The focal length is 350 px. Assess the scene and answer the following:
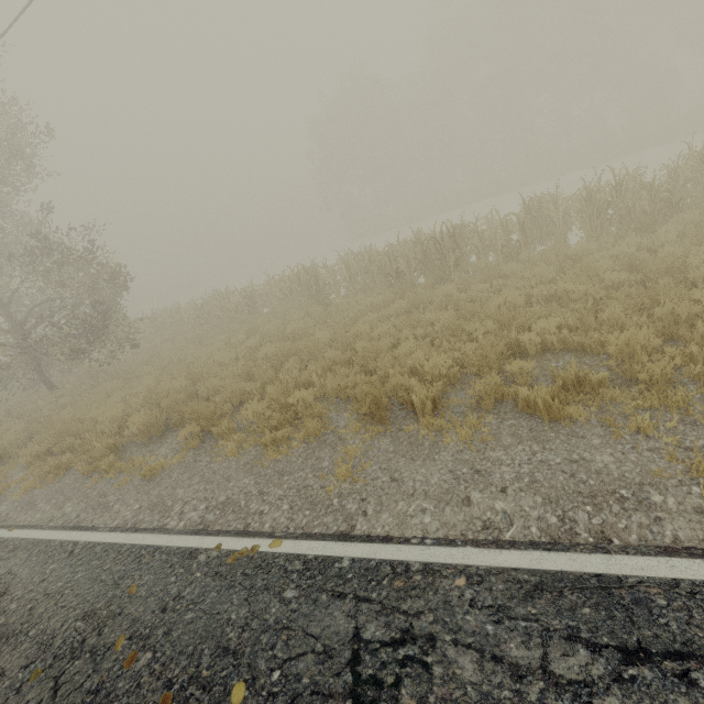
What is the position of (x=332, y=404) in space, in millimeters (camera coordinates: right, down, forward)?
(-370, 1004, 6766)

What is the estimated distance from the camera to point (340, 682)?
2.51 metres

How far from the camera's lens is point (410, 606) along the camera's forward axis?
2838 mm

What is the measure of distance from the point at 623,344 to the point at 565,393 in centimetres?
96

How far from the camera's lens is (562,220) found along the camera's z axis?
11219 mm

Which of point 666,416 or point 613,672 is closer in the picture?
point 613,672

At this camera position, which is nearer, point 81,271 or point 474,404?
point 474,404

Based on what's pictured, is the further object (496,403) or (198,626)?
(496,403)

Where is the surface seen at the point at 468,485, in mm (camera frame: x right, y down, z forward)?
(1304, 1502, 3955)

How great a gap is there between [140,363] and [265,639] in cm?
1602

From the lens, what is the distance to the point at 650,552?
8.71ft

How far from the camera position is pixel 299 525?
4.23 metres

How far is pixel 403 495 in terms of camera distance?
4.13 m

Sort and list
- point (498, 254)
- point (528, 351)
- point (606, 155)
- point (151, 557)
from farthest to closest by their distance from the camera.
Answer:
point (606, 155) > point (498, 254) > point (528, 351) > point (151, 557)

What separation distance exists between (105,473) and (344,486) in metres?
5.89

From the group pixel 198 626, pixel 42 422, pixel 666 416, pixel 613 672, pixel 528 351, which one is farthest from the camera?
pixel 42 422

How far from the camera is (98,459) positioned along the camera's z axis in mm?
7793
